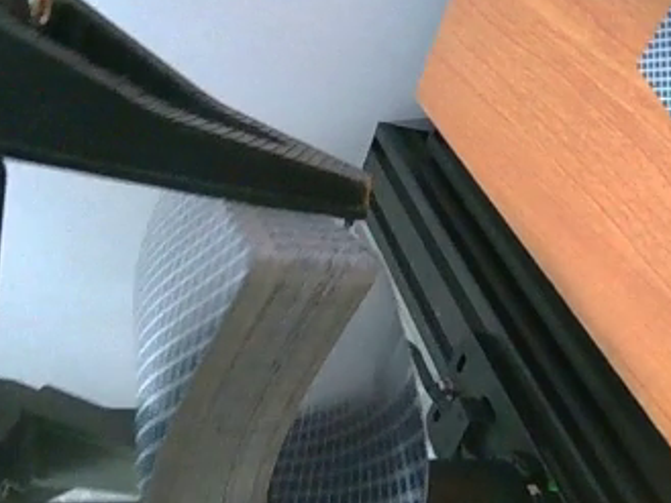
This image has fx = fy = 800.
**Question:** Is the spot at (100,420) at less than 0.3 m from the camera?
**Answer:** yes

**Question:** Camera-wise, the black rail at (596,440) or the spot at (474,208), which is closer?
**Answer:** the black rail at (596,440)

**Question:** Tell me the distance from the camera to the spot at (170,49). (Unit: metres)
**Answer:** 0.499 m

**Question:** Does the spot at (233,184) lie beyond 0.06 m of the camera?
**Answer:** yes

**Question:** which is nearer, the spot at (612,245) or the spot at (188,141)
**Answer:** the spot at (188,141)

